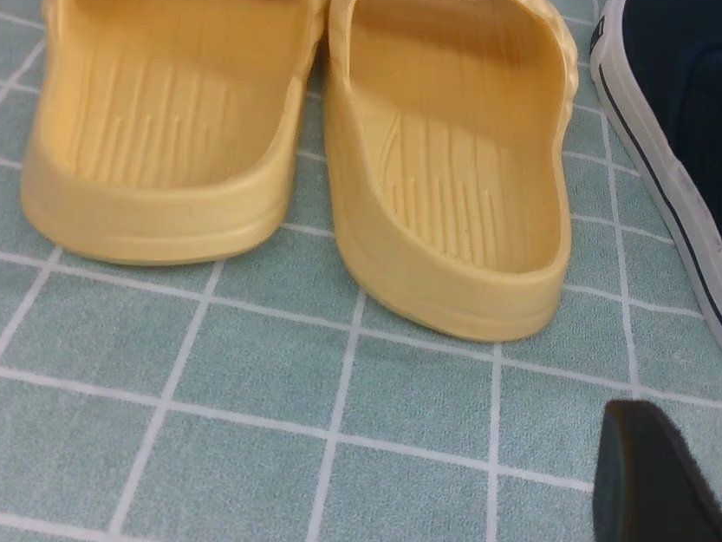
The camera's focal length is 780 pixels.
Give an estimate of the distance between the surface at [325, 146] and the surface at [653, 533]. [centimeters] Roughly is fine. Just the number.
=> 23
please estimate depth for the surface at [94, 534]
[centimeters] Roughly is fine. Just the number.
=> 20
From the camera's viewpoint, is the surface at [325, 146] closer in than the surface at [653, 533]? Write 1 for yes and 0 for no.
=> 0
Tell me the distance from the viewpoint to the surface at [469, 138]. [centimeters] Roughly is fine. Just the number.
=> 31
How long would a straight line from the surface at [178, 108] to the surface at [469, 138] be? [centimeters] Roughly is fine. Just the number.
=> 11
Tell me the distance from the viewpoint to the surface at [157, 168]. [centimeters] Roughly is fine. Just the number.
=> 27
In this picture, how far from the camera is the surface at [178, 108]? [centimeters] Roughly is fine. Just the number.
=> 29
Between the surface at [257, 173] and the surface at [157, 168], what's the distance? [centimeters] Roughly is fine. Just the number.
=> 4
